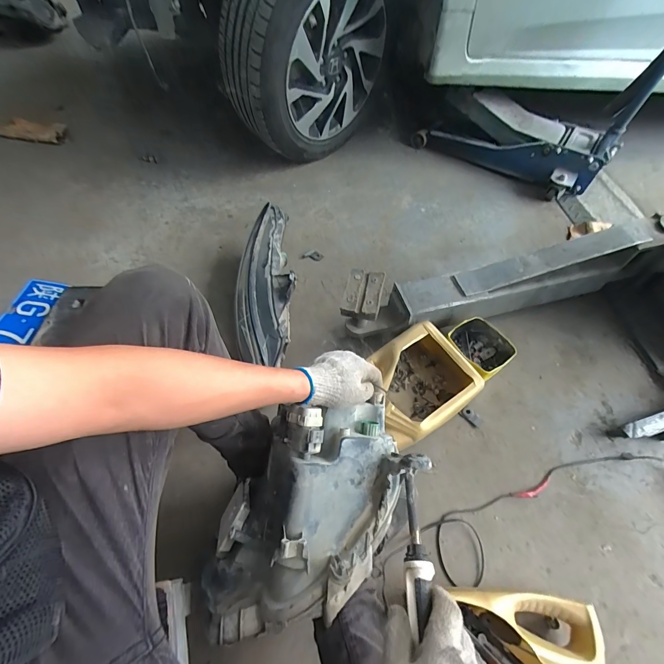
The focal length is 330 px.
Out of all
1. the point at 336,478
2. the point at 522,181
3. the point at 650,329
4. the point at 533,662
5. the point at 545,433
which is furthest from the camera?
the point at 522,181

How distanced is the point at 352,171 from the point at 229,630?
50.34 inches

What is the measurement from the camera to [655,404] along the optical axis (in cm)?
81.2

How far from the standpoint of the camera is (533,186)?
1247mm

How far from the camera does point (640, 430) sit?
2.340ft

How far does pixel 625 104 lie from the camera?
104.3 cm

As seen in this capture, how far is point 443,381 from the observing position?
0.819 meters

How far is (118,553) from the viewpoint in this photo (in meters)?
0.308

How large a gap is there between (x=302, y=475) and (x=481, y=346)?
1.994 ft

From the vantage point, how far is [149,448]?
358 mm

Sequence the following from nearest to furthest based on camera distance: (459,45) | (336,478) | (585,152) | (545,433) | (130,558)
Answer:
1. (130,558)
2. (336,478)
3. (545,433)
4. (459,45)
5. (585,152)

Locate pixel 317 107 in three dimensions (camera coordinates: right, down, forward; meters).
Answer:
(-0.049, -0.734, 1.089)

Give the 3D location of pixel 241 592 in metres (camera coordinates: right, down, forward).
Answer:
(-0.122, 0.351, 0.449)

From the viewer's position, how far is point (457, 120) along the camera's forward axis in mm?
1276

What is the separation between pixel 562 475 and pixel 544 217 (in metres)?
0.891

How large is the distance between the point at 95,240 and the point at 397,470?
45.84 inches

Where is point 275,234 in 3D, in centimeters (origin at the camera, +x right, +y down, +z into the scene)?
(-14.6, -25.4, 86.5)

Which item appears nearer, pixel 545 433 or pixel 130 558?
pixel 130 558

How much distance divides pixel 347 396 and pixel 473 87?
50.81 inches

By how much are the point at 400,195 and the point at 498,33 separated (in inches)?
20.70

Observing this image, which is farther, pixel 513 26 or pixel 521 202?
pixel 521 202

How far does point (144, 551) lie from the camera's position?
1.063ft

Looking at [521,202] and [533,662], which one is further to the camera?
[521,202]
